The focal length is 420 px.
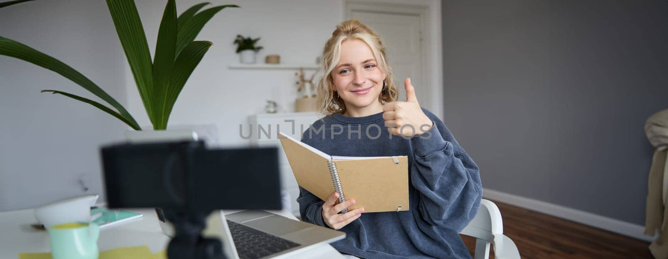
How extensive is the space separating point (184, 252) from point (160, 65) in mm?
989

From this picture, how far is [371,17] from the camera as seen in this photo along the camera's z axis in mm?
4359

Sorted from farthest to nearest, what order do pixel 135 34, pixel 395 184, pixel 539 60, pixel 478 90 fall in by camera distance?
pixel 478 90 → pixel 539 60 → pixel 135 34 → pixel 395 184

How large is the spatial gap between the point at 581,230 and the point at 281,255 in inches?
116

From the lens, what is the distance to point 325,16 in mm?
4109

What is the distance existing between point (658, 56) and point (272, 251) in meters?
2.96

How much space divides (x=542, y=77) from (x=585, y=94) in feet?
1.30

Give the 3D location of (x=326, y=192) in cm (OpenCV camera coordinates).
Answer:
(-2, 16, 103)

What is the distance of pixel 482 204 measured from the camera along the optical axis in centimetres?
106

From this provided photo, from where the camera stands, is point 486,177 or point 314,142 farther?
point 486,177

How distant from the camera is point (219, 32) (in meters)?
3.70

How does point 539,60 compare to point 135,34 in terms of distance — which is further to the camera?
point 539,60

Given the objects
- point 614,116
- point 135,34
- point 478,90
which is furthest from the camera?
point 478,90

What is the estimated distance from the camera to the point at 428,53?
461cm

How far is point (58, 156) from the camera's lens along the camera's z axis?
304cm

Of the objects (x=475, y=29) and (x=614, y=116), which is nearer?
(x=614, y=116)

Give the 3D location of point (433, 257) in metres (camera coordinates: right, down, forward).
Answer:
(0.26, 0.33, 1.09)

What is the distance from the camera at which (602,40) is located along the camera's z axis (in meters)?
2.97

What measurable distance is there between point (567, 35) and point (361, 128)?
2.69 m

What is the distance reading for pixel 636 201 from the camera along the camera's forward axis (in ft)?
9.30

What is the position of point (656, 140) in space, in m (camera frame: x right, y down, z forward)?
(1.90, 0.06, 2.45)

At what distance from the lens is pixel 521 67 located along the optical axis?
3.62 meters

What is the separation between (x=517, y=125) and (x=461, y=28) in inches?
47.9
